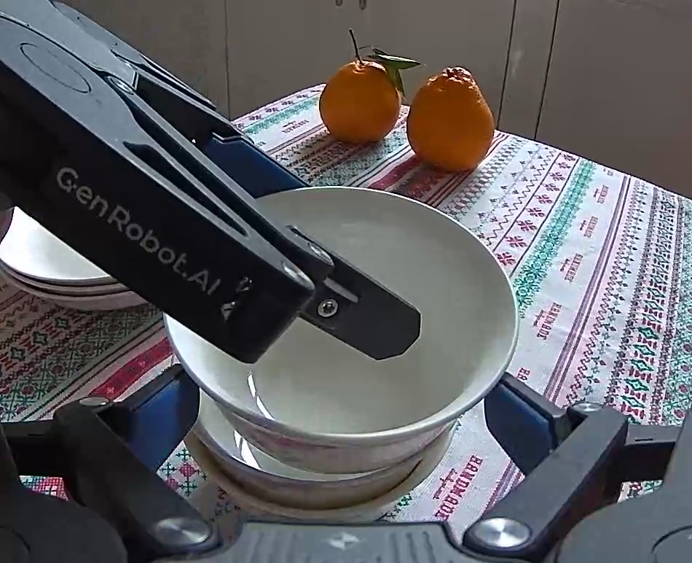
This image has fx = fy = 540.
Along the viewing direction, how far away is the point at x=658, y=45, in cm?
~84.4 cm
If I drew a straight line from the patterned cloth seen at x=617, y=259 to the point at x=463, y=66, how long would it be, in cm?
~81.4 cm
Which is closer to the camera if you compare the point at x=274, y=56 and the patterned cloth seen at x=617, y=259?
the patterned cloth seen at x=617, y=259
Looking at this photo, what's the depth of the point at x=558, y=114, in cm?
~102.8 cm
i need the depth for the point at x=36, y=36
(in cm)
~9.1 cm
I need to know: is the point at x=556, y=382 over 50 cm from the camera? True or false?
false
